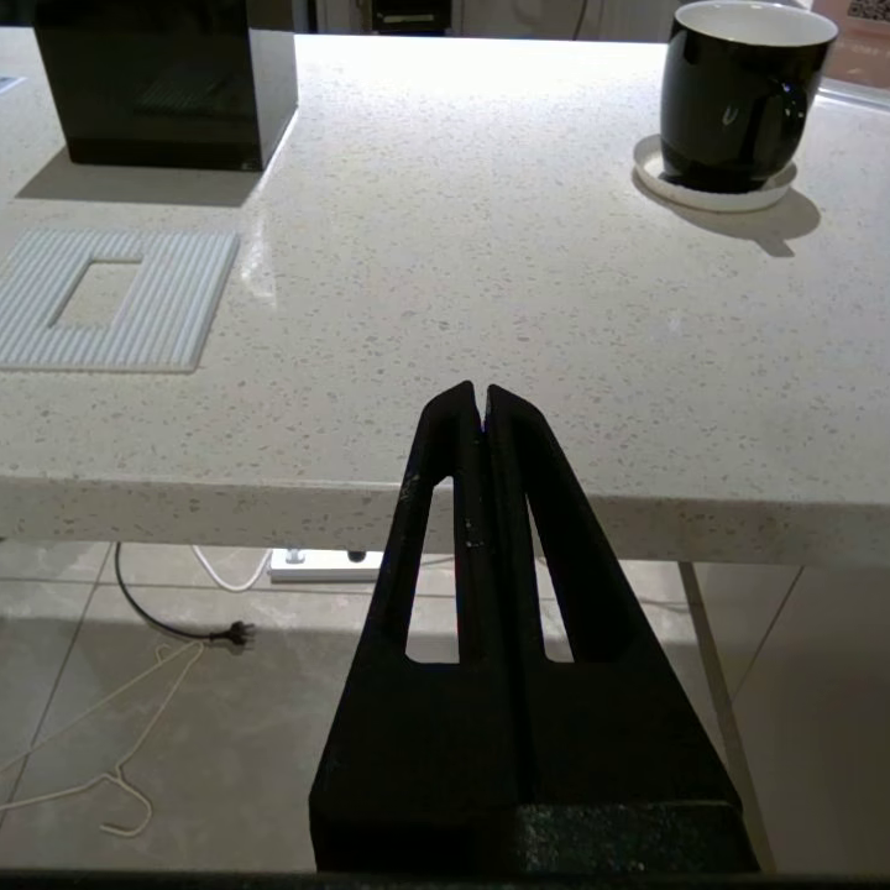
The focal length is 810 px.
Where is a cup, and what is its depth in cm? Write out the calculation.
Pixel: (748, 45)
Edge pixels: (664, 80), (806, 111)
Size in the image = sqrt((806 - 664)^2 + (111 - 80)^2) = 145 px
True size ≈ 8.4 cm
Distance from the camera = focal length * true size / size in the image = 810 * 8.4 / 145 = 46.9 cm
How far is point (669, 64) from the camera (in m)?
0.487
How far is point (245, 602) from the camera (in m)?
1.324
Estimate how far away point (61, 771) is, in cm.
112.3
